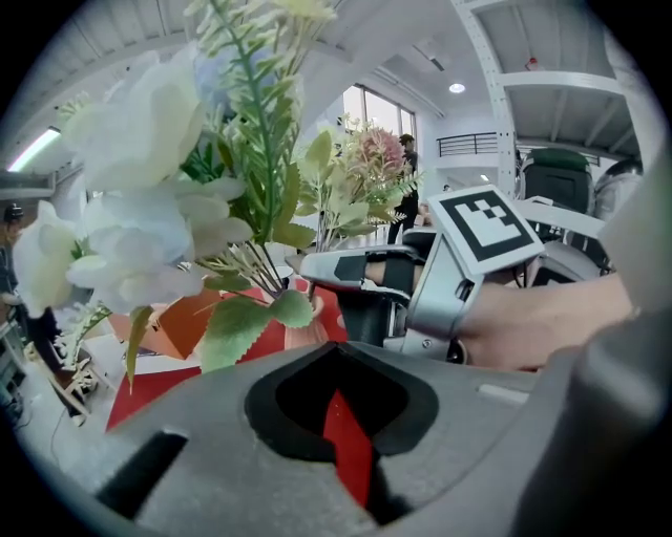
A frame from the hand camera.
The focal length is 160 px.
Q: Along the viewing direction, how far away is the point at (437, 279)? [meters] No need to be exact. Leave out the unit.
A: 0.07
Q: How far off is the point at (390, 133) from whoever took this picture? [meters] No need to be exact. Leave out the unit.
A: 0.15
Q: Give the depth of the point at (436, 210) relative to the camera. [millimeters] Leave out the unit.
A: 89
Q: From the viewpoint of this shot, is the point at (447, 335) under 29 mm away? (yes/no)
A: no
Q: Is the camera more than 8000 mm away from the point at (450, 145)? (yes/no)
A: no
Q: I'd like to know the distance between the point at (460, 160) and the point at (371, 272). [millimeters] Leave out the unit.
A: 6962
